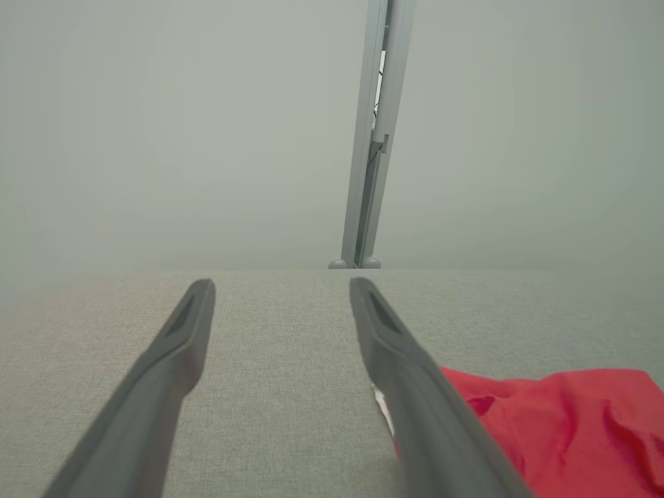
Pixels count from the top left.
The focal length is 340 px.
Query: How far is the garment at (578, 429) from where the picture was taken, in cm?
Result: It's roughly 20.5 cm from the lens.
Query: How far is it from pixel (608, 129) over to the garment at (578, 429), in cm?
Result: Roughly 73.9 cm.
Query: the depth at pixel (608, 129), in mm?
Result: That's 724 mm.
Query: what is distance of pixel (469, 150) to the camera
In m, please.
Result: It's about 0.712 m away.
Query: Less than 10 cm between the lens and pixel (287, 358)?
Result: no
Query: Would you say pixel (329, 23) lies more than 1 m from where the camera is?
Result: no
